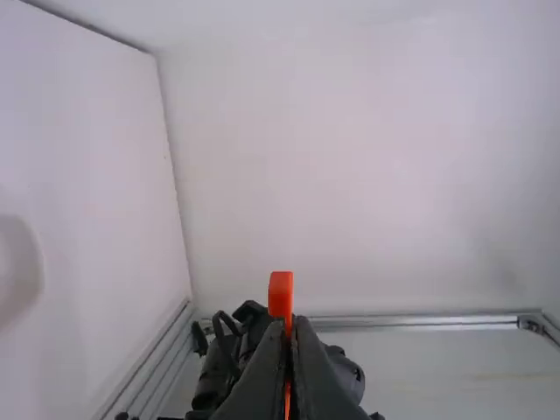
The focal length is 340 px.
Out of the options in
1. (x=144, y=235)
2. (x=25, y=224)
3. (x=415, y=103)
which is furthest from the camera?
(x=415, y=103)

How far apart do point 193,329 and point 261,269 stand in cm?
25.1

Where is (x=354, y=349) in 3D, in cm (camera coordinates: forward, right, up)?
(94.6, 18.7, -37.8)

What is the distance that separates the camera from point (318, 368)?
66 millimetres

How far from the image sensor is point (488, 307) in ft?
3.276

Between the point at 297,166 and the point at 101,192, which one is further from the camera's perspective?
the point at 297,166

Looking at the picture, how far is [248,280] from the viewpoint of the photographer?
1.031 m

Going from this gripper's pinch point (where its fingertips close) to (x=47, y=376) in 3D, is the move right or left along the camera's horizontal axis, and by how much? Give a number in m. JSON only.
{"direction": "left", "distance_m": 0.355}

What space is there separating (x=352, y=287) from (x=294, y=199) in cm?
31.3

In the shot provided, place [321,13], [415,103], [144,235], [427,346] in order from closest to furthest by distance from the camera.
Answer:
1. [321,13]
2. [144,235]
3. [415,103]
4. [427,346]

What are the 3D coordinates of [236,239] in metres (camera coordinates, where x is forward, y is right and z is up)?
(1.006, -0.150, -0.076)

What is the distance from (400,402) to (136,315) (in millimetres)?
642

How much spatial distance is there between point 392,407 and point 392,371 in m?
0.101

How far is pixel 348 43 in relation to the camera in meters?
0.855

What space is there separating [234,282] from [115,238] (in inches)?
16.84

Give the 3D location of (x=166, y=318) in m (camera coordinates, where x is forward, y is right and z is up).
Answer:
(0.879, -0.312, -0.271)

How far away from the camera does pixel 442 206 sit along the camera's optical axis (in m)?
0.937

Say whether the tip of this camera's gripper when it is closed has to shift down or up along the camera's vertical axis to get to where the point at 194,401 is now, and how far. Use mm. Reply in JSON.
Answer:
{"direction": "down", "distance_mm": 145}

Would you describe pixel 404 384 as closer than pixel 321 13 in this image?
No

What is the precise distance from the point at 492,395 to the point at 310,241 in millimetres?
580

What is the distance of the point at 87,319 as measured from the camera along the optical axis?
587mm

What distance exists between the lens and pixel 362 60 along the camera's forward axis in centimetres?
86.3

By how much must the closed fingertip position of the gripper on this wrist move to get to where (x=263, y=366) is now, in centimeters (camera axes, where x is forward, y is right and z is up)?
(-2.8, -0.5, 0.4)

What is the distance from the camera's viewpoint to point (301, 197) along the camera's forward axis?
37.83 inches

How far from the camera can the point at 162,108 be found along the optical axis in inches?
36.42

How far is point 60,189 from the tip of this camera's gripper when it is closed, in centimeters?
58.6

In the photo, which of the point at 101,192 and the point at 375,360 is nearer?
the point at 101,192
